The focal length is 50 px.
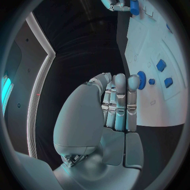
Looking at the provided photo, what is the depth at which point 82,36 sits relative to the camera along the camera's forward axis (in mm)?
886

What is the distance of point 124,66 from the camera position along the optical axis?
12.43 inches

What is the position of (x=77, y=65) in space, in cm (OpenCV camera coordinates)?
(-31.1, -40.4, 82.9)

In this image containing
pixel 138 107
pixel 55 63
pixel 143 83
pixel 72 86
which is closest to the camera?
pixel 143 83

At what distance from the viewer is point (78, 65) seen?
822mm

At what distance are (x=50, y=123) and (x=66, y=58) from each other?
1061 mm

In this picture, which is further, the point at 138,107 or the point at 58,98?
the point at 58,98

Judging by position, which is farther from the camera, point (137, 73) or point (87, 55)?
point (87, 55)

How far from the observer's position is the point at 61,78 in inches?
33.00

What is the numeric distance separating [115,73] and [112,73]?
0.125ft

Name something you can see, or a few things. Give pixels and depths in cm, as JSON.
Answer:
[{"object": "gear", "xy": [141, 76], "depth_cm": 15.2}]

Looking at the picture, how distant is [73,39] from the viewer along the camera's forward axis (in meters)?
0.925

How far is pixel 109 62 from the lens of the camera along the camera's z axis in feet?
2.424

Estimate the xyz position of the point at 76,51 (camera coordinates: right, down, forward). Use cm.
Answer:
(-39.7, -70.9, 91.4)

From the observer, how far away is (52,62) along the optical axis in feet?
3.354

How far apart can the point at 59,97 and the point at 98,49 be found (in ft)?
3.058

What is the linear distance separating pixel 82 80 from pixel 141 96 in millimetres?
711

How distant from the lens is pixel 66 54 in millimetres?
954
